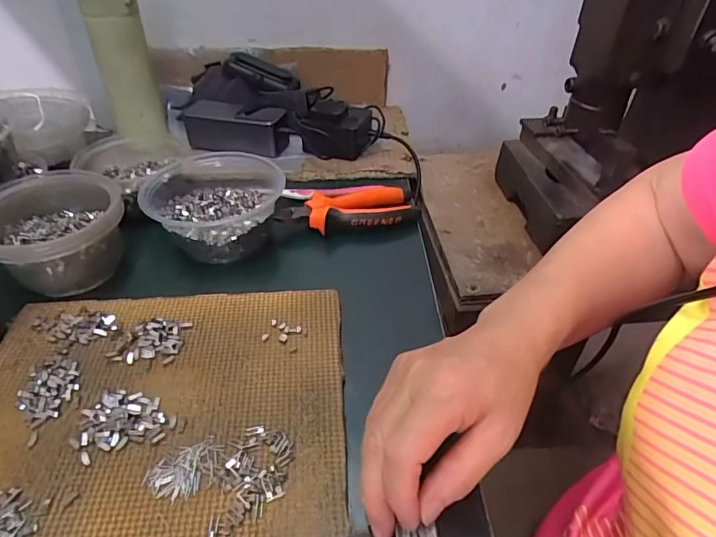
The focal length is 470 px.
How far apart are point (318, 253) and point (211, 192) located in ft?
0.446

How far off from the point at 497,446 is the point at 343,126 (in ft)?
1.433

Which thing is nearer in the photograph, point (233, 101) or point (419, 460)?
point (419, 460)

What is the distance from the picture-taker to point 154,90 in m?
0.619

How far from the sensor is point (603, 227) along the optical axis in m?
0.335

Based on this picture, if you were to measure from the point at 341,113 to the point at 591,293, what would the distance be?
0.378m

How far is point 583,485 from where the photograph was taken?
37.0 cm

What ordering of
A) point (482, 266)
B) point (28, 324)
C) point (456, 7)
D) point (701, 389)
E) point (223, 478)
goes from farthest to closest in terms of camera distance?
point (456, 7) → point (482, 266) → point (28, 324) → point (223, 478) → point (701, 389)

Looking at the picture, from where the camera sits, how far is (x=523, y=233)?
52.8cm

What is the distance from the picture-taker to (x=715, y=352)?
0.206 meters

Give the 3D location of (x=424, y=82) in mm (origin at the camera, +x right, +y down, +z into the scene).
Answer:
(112, -314, 795)

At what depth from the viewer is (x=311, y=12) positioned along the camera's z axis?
28.67 inches

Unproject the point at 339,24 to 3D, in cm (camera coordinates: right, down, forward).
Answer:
(-3.1, -40.3, 77.5)

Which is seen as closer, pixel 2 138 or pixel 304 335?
pixel 304 335

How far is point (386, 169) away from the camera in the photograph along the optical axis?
58.3 centimetres

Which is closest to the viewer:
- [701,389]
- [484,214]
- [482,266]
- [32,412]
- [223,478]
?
[701,389]

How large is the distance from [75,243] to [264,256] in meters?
0.178

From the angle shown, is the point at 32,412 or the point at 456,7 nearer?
the point at 32,412

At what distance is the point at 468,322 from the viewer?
46.4 cm

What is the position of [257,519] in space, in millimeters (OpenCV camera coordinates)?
(-58, 145, 272)

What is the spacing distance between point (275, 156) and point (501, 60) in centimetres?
37.0

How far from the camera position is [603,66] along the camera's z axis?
1.385ft

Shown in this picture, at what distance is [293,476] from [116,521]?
0.103 meters
